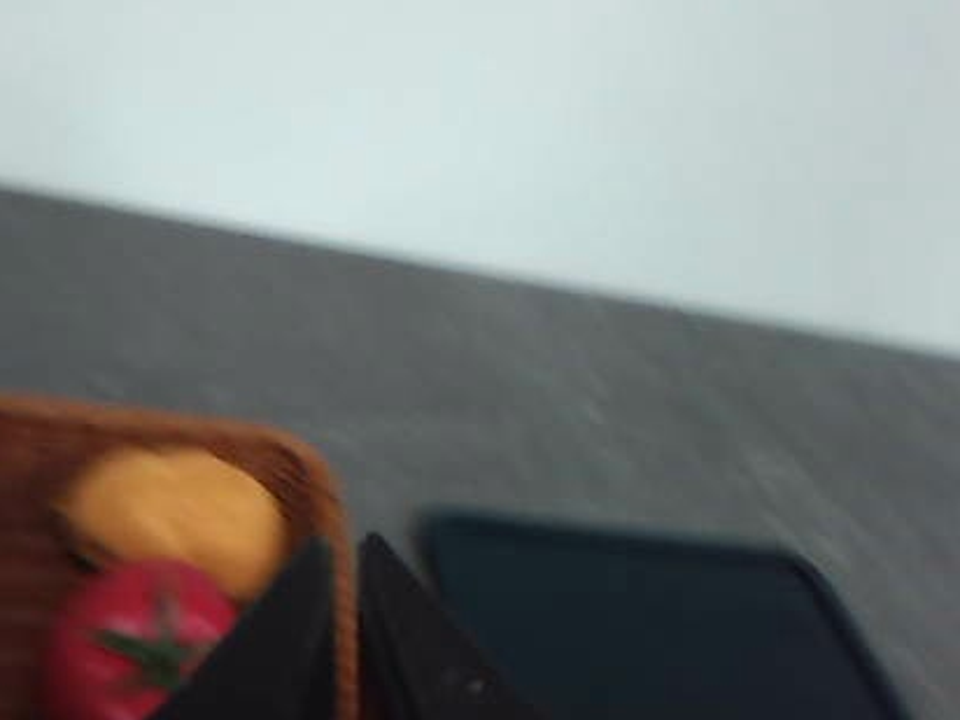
To center the tomato at x=145, y=620 on the tool axis, the gripper moves 73mm to the left and 168mm down.
Counting only the direction the gripper points, the tomato at x=145, y=620 is ahead of the jaw tips by 215mm.
